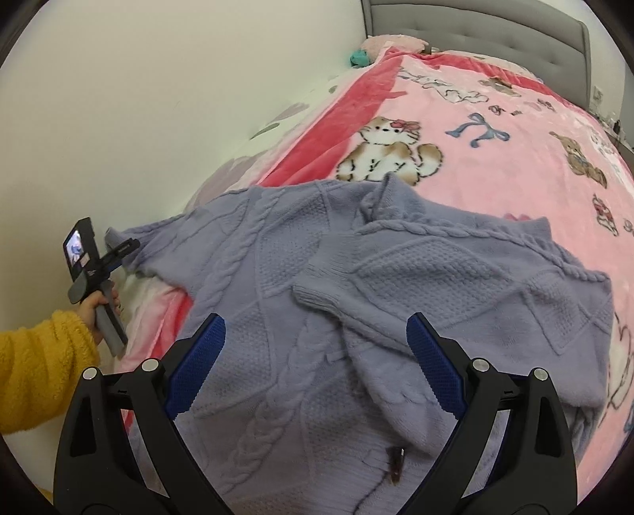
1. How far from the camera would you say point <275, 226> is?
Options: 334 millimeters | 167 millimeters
334 millimeters
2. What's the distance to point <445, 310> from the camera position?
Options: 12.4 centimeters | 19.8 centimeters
19.8 centimeters
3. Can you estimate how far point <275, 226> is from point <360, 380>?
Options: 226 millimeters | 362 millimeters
226 millimeters
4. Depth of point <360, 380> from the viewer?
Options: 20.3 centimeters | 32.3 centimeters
20.3 centimeters
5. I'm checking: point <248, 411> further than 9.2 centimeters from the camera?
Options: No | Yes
Yes
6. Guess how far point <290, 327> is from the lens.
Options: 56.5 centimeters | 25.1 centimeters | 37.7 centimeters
25.1 centimeters
